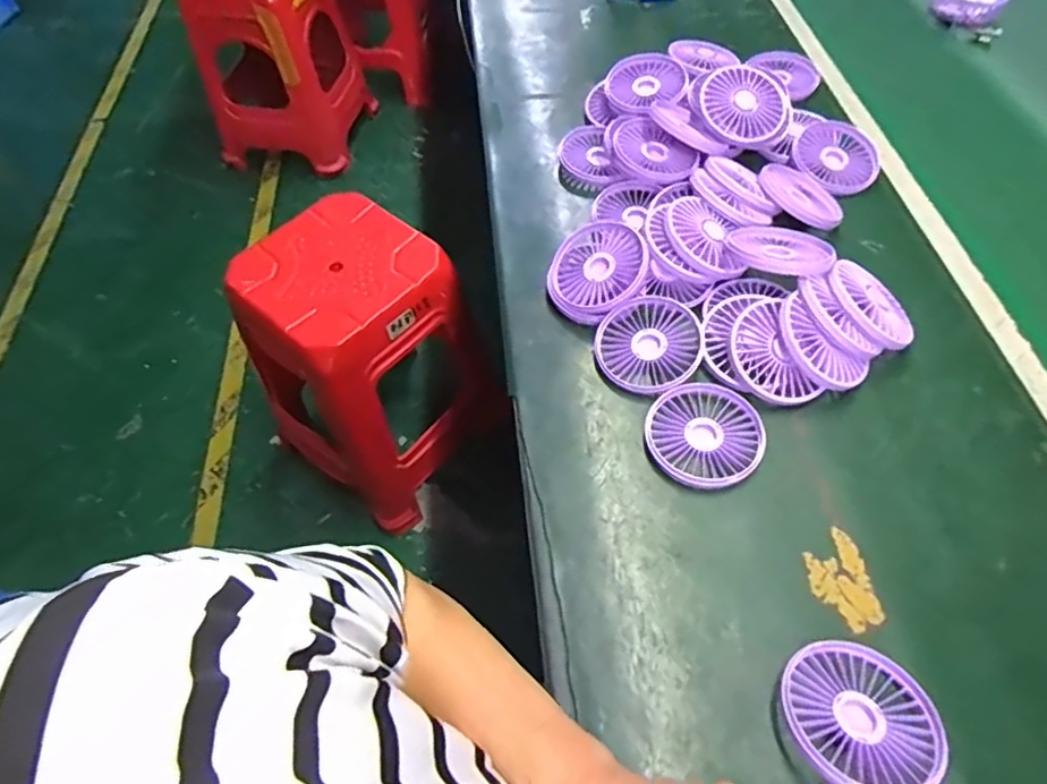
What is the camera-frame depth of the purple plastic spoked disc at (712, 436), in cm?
49.7
